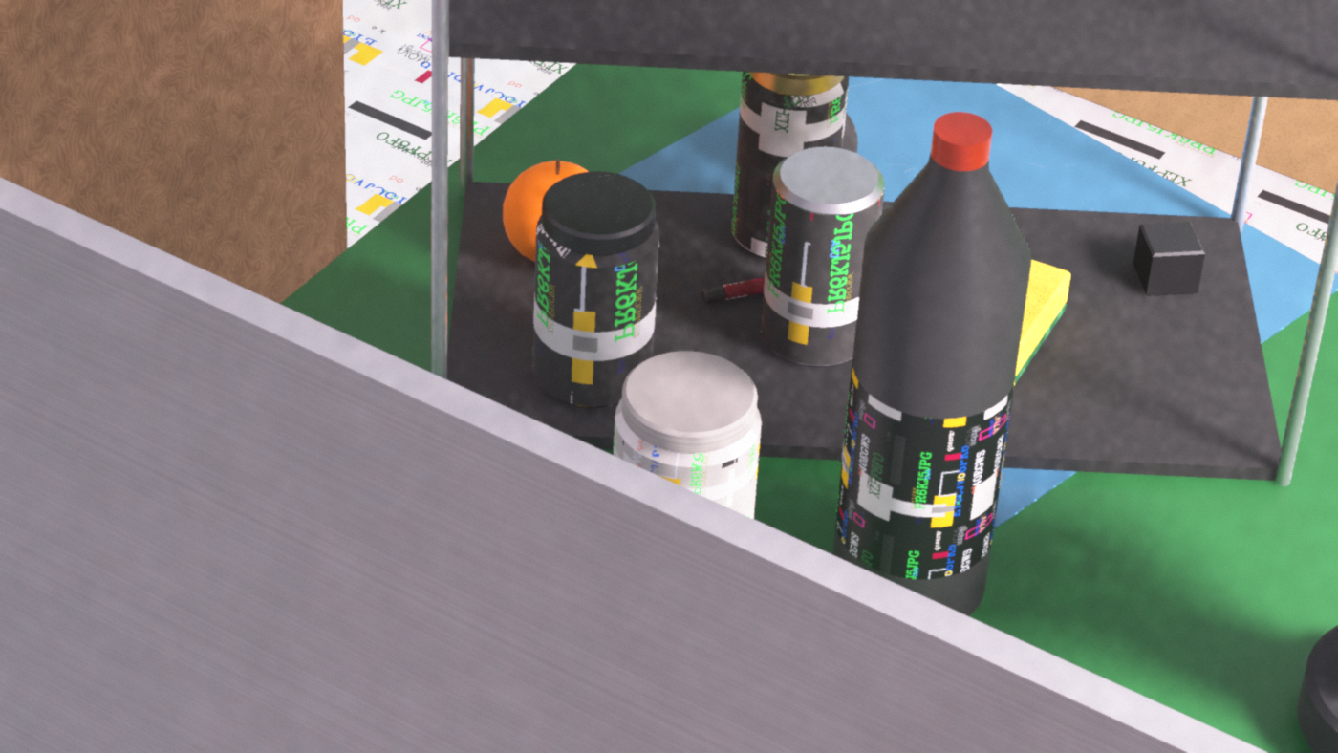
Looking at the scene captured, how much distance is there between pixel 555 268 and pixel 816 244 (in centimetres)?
15.7

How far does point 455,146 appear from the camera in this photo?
354.1 cm

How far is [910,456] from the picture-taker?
1.803 meters

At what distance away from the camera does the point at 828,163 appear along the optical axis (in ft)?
6.558

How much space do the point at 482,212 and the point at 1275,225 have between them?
1.541m

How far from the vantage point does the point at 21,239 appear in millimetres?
1717

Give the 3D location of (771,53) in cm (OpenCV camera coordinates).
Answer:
(5.5, -17.4, 181.8)

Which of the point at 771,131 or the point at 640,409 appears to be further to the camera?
the point at 771,131

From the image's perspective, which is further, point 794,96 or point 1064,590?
point 794,96

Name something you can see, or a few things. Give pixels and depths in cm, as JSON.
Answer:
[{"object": "jar", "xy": [593, 287], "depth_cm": 194.0}, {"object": "can", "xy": [817, 253], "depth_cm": 198.6}]

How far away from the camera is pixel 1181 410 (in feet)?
6.654

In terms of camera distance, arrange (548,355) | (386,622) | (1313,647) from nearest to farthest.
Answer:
1. (386,622)
2. (1313,647)
3. (548,355)

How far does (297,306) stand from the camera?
2.084 m

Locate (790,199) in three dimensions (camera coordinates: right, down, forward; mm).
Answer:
(71, -104, 1974)

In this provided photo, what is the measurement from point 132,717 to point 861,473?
433 mm

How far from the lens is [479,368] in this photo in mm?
2029

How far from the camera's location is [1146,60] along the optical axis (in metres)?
1.830

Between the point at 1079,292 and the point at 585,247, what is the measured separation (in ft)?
1.175
